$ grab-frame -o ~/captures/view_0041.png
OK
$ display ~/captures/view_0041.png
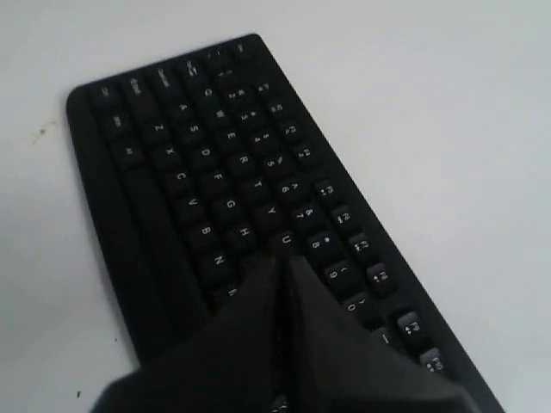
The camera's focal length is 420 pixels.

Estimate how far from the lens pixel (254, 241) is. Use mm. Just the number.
231

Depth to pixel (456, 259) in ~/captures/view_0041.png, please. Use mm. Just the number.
257

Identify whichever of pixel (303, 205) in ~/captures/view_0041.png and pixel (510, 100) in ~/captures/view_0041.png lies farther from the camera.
pixel (510, 100) in ~/captures/view_0041.png

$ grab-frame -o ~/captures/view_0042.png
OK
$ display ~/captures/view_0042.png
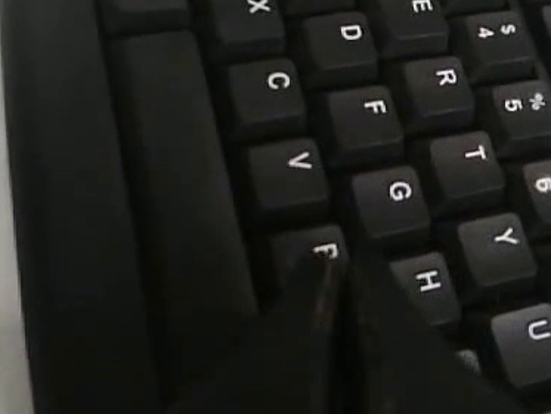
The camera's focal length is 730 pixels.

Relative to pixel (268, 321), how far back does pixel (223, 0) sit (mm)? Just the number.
62

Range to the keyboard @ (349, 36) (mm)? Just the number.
157

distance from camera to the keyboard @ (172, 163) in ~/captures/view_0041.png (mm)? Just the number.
251

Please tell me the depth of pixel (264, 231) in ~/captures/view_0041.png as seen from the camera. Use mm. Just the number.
235

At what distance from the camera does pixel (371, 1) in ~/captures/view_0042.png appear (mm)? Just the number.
163

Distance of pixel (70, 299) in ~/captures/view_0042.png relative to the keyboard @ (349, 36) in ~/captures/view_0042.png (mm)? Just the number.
78

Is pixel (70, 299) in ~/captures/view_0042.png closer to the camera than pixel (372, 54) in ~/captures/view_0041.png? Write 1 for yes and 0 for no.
1

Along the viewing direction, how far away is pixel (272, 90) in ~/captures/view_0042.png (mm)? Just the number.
150

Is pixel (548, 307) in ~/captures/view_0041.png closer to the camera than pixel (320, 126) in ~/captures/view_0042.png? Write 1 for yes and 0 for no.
0

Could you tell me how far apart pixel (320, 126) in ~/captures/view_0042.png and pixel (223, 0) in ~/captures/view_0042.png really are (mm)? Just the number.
35

